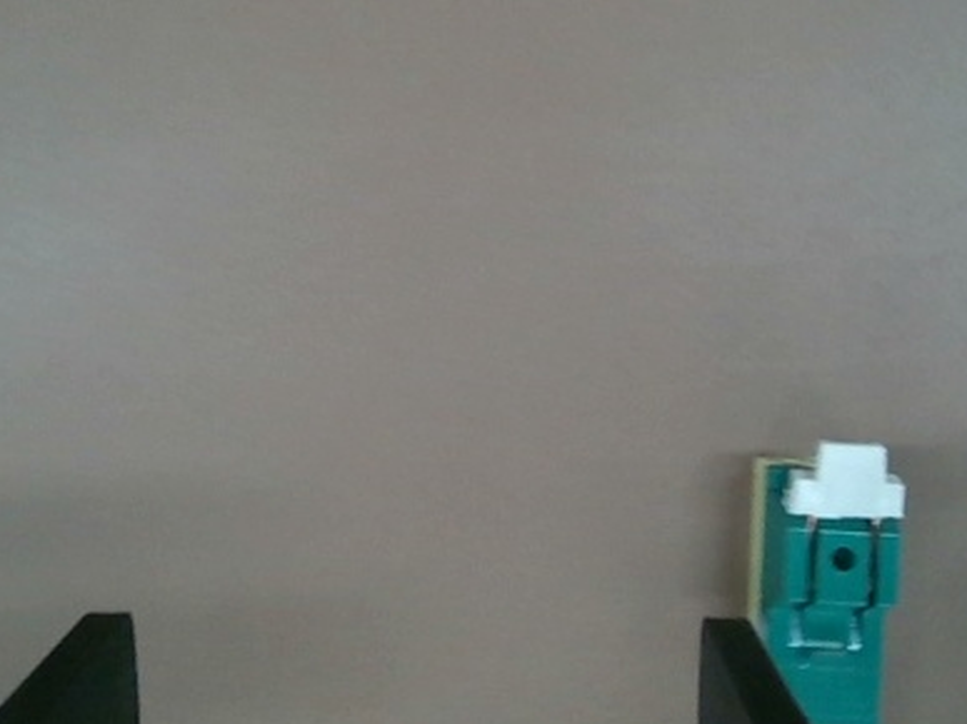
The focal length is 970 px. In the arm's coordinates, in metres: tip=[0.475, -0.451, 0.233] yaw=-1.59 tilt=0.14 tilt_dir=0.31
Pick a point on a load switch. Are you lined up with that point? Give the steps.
Load switch: pixel (835, 597)
Going straight down, the gripper lands at: (482, 483)
Error right in the image ≈ 0.131 m
Error up in the image ≈ -0.037 m
Image right, in the arm's axes = (cos(yaw), sin(yaw)) = (cos(-1.59), sin(-1.59)) = (-0.019, -1.000)
Image up, in the arm's axes = (-sin(yaw), cos(yaw)) = (1.000, -0.019)
Move = error right * image right + error up * image up = 0.131 * (-0.019, -1.000) + (-0.037) * (1.000, -0.019) = (-0.039, -0.130) m
New position = tip + move = (0.475, -0.451) + (-0.039, -0.130) = (0.436, -0.581) m
Length of the move = sqrt((-0.039)^2 + (-0.130)^2) = 0.136 m
Lined up (within 0.02 m)? 0.136 >= 0.02, so no
